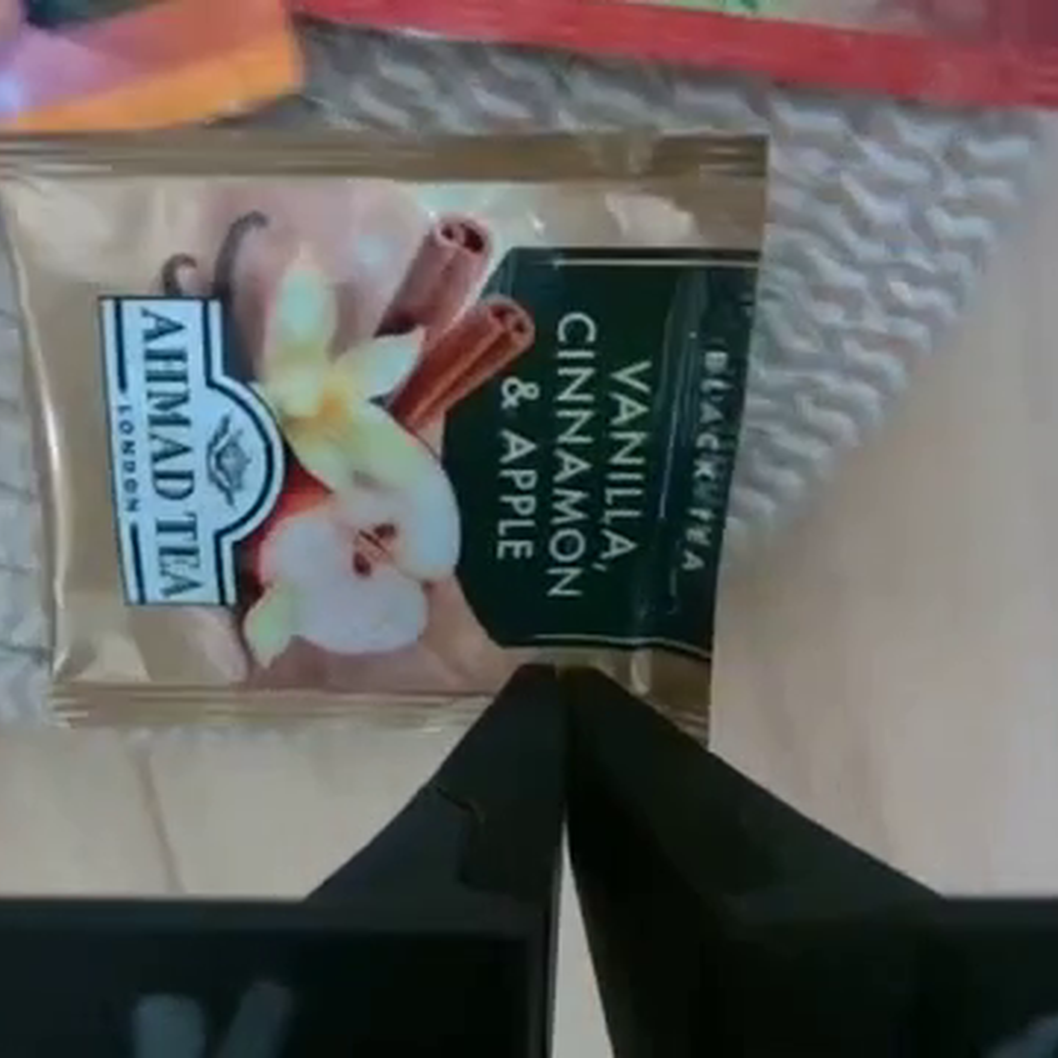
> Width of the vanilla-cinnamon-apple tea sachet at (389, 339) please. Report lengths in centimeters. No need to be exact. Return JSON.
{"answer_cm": 7}
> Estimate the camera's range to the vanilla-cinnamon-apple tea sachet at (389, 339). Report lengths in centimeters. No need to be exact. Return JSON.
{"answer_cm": 10}
